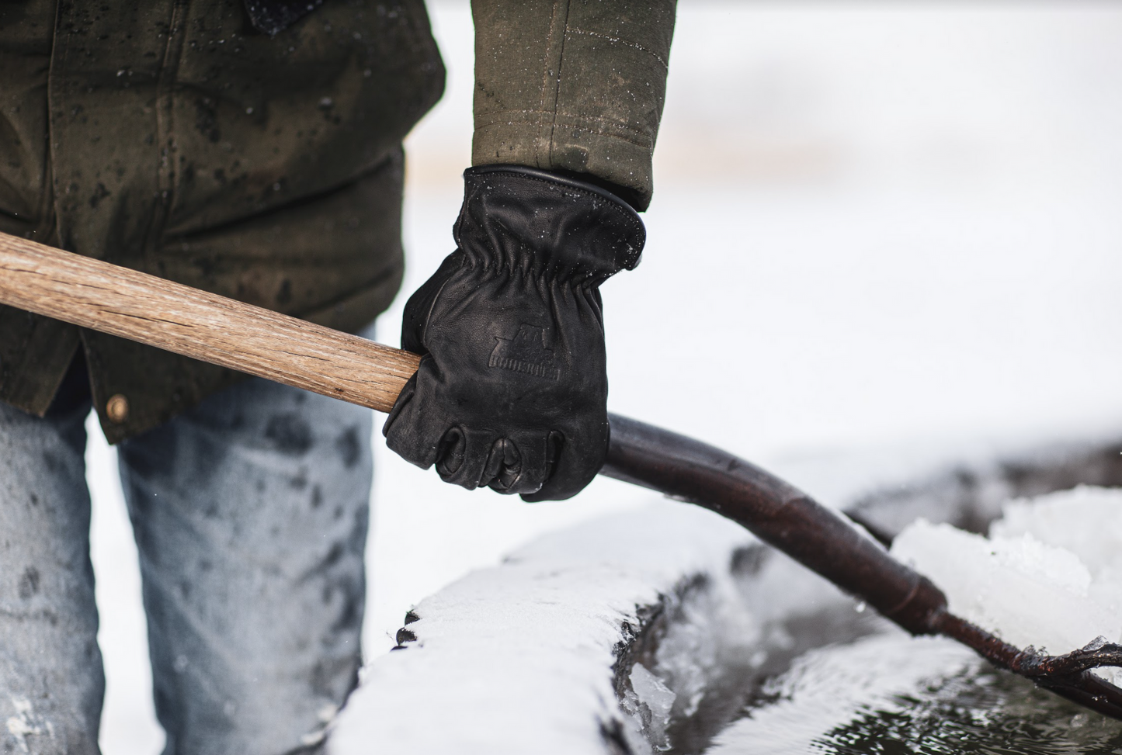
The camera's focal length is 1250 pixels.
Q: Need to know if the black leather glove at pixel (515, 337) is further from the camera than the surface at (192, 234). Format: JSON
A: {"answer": false}
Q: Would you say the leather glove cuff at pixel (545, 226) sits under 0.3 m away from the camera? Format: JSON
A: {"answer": false}
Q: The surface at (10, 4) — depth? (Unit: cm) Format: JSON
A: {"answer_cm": 72.5}
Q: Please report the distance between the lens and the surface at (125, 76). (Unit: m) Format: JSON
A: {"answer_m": 0.771}
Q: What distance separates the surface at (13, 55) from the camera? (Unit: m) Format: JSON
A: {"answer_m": 0.737}
